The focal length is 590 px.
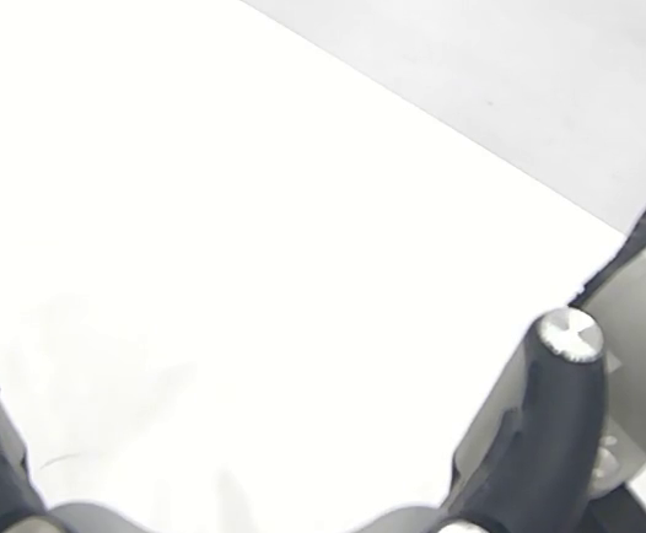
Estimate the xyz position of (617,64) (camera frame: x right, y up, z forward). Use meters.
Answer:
(0.576, 0.392, 1.110)

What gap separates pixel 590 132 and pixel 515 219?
2.749 feet

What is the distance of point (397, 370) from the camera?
32.0cm

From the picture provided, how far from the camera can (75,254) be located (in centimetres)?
36.8

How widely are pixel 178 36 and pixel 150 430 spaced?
284 mm

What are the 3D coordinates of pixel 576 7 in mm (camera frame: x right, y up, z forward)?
(538, 542, 1176)

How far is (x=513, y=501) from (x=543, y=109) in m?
1.135

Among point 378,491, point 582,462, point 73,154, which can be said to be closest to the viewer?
point 582,462

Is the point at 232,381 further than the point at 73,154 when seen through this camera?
No

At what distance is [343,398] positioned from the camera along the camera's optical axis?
12.51 inches

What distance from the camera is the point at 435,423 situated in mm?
309

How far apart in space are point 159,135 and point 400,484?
0.861 feet

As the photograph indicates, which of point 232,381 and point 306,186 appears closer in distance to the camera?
point 232,381

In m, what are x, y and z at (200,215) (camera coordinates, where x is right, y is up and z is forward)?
(-0.078, 0.033, 0.367)

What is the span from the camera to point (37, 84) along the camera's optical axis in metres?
0.426

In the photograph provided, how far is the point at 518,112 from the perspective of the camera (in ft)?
3.568

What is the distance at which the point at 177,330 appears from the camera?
342mm

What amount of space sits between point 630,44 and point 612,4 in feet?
0.391

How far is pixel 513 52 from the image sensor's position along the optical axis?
1.146 meters

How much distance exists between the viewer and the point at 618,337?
8.3cm

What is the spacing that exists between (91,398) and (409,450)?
0.174m

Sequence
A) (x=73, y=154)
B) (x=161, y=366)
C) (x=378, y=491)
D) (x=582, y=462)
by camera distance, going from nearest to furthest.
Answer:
1. (x=582, y=462)
2. (x=378, y=491)
3. (x=161, y=366)
4. (x=73, y=154)

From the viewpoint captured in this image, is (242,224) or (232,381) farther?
(242,224)
